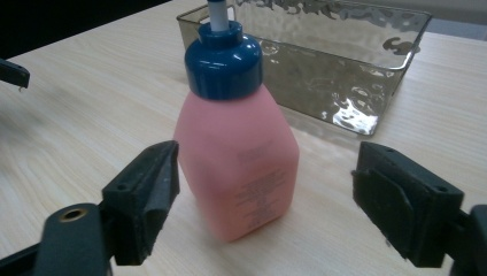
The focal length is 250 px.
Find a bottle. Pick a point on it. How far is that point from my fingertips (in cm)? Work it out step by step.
Where the fingertips would meet: at (262, 152), depth ≈ 11.2 cm
Bottle: at (239, 151), depth ≈ 12.7 cm
Forward = object depth - fingertip depth = 12.7 - 11.2 = 1.5 cm
Right of the fingertips ≈ -1.1 cm
Down from the fingertips ≈ 0.0 cm
Straight-line distance = sqrt(forward^2 + right^2 + down^2) = sqrt(1.5^2 + (-1.1)^2 + 0.0^2) = 1.9 cm
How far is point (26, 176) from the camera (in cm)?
23.9
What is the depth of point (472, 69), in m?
0.335
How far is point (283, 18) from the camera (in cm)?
38.8
